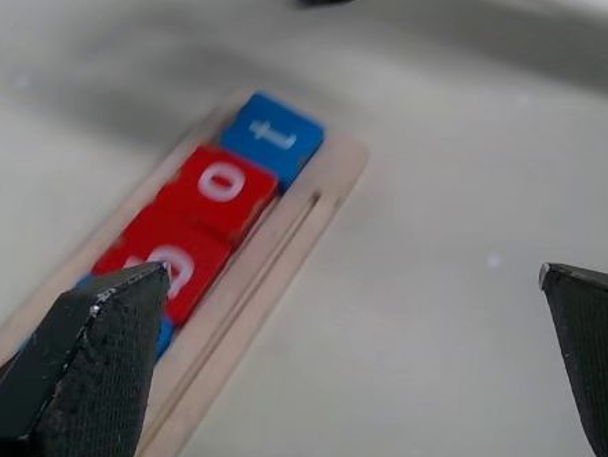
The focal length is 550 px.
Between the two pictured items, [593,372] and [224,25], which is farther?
[224,25]

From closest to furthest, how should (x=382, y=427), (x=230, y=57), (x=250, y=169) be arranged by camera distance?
(x=382, y=427) < (x=250, y=169) < (x=230, y=57)

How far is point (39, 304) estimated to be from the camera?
157mm

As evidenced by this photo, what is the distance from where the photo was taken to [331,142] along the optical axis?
209 millimetres

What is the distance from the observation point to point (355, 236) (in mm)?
190

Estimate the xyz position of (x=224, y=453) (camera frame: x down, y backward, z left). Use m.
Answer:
(0.060, -0.143, 0.021)

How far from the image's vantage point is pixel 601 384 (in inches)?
3.20

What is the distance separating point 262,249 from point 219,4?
128 mm

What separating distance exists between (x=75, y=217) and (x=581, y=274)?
0.489 feet

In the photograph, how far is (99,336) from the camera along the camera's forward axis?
0.072 m

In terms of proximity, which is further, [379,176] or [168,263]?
[379,176]

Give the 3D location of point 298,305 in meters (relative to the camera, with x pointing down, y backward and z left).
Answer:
(0.024, -0.171, 0.002)

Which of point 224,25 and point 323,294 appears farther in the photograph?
point 224,25

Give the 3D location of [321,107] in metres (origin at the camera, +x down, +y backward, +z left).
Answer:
(-0.049, -0.220, -0.007)

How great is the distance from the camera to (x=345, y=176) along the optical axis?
0.661ft

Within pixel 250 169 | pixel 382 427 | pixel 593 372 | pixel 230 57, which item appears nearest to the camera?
pixel 593 372

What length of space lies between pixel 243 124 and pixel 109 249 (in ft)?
0.222

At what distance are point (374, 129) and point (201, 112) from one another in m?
0.068

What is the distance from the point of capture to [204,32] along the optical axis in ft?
0.769

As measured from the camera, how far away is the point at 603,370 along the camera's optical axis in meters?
0.081

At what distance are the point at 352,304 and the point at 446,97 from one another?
0.365 ft

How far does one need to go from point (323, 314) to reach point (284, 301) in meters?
0.013

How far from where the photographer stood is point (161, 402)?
146 mm
